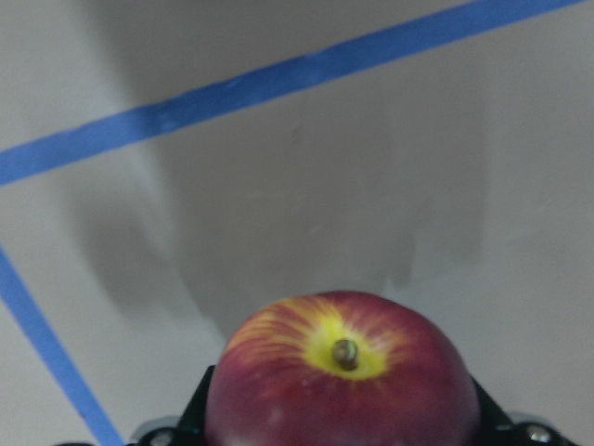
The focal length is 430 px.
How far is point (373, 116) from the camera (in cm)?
16.0
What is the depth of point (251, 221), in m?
0.173
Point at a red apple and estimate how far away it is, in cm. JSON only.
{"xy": [339, 367], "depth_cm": 12.5}
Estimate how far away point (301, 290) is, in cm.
18.7
